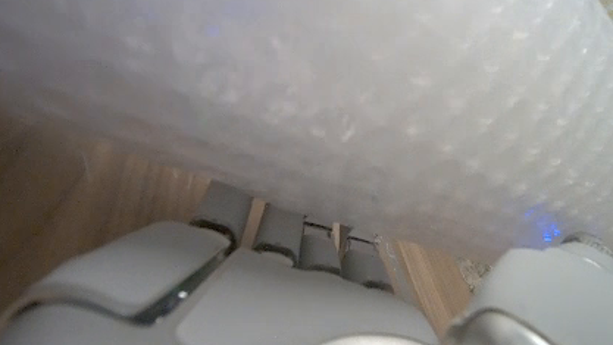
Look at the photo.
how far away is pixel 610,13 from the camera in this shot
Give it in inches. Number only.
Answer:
17.8
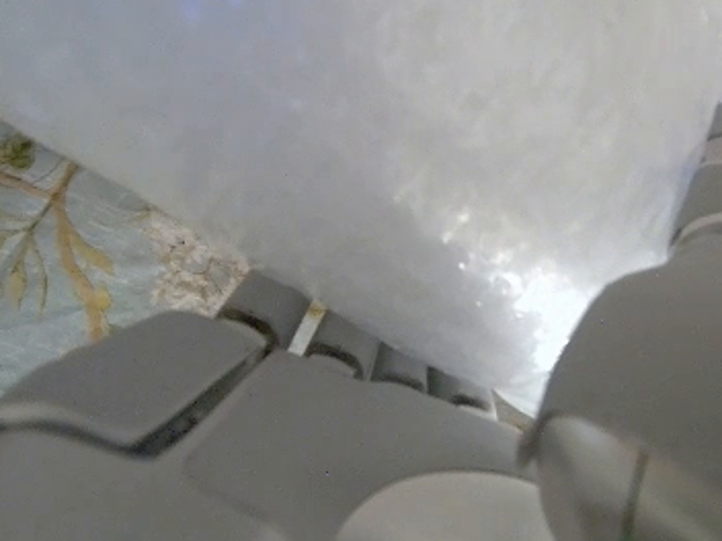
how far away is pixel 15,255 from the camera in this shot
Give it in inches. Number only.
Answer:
15.6
